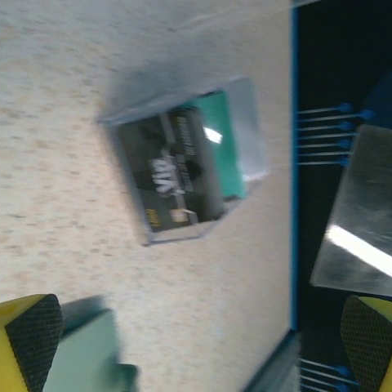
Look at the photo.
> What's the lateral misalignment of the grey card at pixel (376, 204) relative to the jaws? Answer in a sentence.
The TCP must translate sideways to align with the grey card at pixel (376, 204), by 8.8 cm to the right.
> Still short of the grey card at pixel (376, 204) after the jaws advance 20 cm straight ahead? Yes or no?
no
